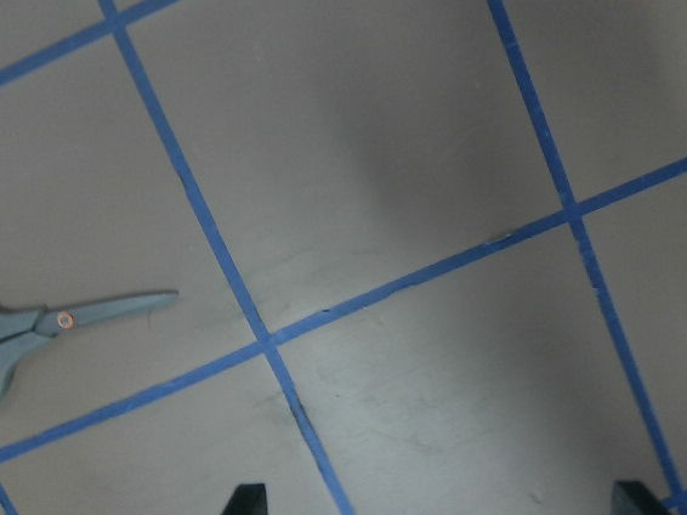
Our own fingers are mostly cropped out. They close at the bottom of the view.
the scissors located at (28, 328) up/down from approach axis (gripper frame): Up: 0.007 meters
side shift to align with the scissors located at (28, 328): Left: 0.274 meters
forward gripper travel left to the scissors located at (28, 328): 0.244 meters
